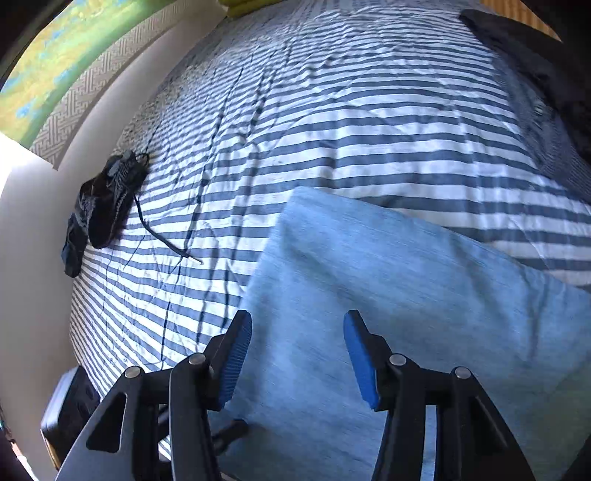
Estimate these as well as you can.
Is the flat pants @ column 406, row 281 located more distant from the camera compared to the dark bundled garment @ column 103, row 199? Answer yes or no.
no
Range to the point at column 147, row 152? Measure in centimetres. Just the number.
39.4
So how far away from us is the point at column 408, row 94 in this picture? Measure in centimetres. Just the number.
17.1
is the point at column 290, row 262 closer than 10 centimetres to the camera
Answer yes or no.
no
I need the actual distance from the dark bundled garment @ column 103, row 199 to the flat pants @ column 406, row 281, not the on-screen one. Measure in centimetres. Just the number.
52.4
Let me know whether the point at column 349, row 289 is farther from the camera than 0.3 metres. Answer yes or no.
no
